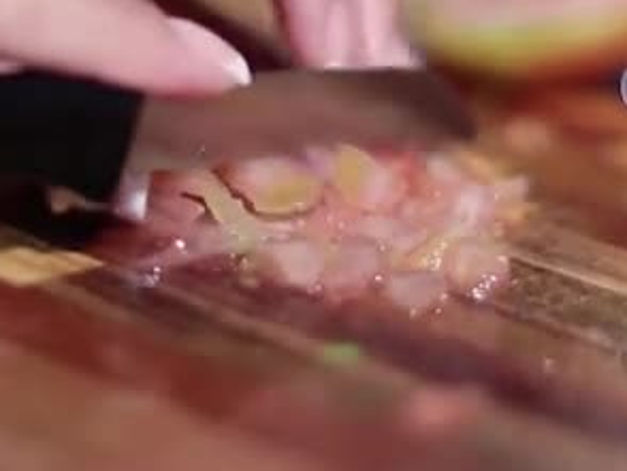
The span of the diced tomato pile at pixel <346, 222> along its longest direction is 8.1 cm.
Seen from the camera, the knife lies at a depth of 65.1 cm.
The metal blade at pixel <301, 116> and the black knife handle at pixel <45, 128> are 7.2 cm apart.
